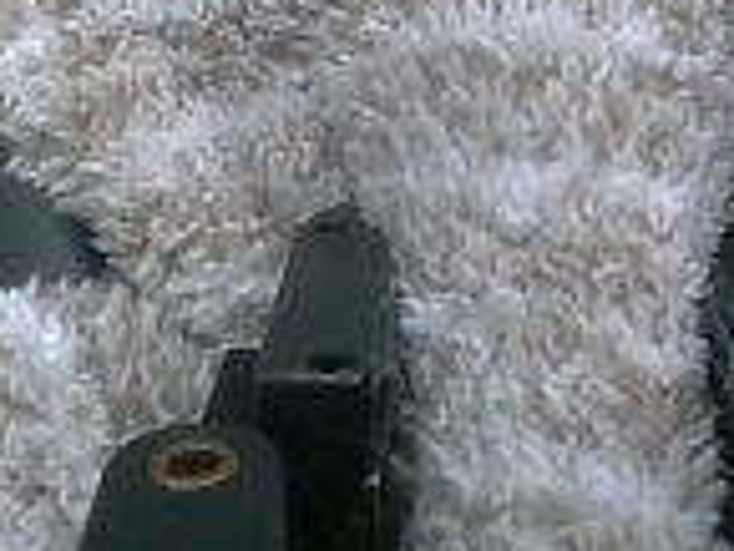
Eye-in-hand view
Q: What's the distance from my viewpoint to the fluffy sock at pixel <559, 73>? Measure in m. A rough figure will do.
A: The camera is separated from the fluffy sock at pixel <559, 73> by 0.09 m.
Q: What's the distance from my viewpoint to pixel <189, 214>? Measure in m. A rough figure will do.
A: The camera is separated from pixel <189, 214> by 0.11 m.
Q: What's the distance from my viewpoint to pixel <518, 315>? Measure in m. A rough figure will do.
A: The camera is separated from pixel <518, 315> by 0.09 m.
Q: What's the distance from my viewpoint to pixel <498, 7>? Measure in m. A rough figure will do.
A: The camera is separated from pixel <498, 7> by 0.10 m.
